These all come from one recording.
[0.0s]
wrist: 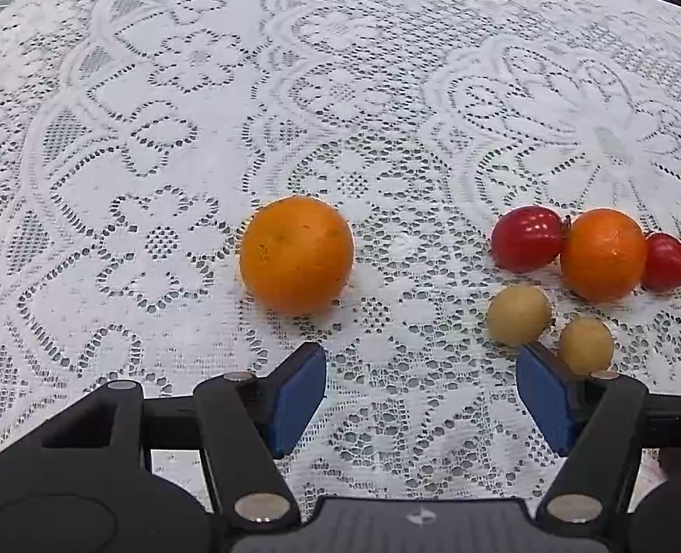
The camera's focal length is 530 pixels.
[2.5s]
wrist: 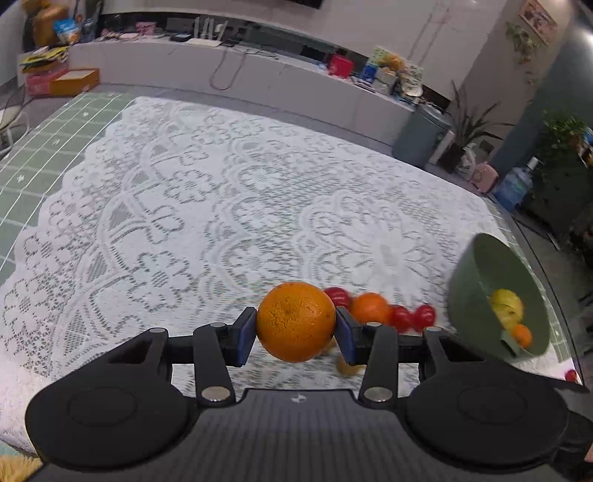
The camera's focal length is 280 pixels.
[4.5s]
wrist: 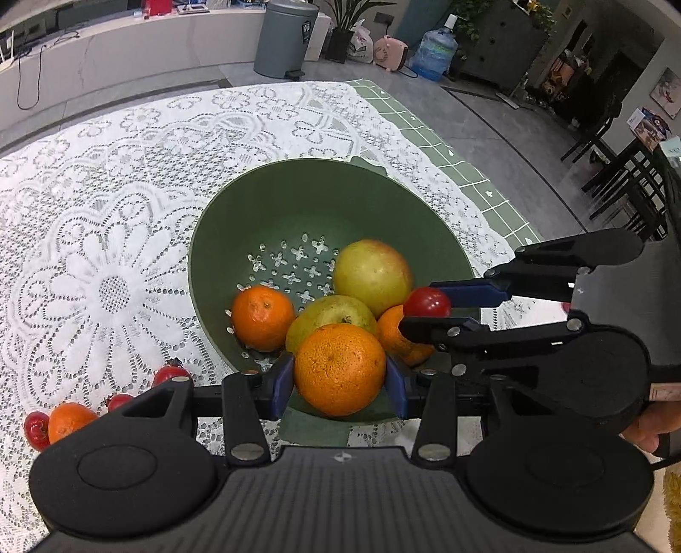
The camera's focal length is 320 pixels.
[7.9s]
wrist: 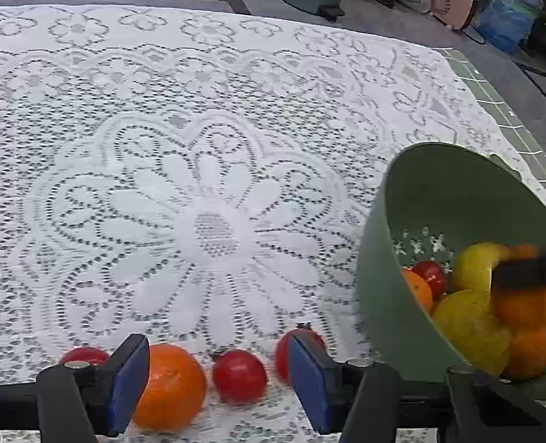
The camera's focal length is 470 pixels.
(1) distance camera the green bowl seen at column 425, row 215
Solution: 375 millimetres
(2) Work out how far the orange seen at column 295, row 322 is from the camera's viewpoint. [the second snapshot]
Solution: 131 millimetres
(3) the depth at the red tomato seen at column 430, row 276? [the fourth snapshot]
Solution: 324 millimetres
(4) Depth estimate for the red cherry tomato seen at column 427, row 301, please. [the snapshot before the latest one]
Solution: 193 millimetres
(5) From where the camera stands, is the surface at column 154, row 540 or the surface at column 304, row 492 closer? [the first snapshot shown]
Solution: the surface at column 154, row 540
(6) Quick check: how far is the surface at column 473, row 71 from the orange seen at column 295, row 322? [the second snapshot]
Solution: 2371 millimetres
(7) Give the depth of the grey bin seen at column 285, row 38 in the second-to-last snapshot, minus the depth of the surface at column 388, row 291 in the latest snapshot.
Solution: 888 millimetres
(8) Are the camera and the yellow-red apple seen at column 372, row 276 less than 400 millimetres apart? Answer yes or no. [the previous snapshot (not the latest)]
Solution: yes
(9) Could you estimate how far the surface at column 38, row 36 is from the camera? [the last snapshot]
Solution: 390 millimetres
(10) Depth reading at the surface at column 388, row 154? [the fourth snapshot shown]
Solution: 446 millimetres
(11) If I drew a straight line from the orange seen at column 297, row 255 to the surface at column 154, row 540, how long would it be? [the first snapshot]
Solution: 146 millimetres
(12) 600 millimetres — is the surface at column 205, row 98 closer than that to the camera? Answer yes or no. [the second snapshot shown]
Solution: no
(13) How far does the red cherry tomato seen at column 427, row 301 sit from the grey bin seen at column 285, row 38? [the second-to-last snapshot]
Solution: 1526 millimetres
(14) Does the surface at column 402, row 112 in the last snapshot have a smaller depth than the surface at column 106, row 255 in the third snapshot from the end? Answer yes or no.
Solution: no
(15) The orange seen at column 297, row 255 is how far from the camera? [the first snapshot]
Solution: 196 millimetres
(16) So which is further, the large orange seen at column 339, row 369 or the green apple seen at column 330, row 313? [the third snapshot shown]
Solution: the green apple
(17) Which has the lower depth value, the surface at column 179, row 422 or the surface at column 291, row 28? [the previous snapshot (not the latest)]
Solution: the surface at column 179, row 422
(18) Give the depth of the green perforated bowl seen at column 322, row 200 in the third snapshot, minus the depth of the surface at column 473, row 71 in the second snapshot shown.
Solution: -1218 millimetres
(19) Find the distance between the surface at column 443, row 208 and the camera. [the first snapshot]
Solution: 264 millimetres
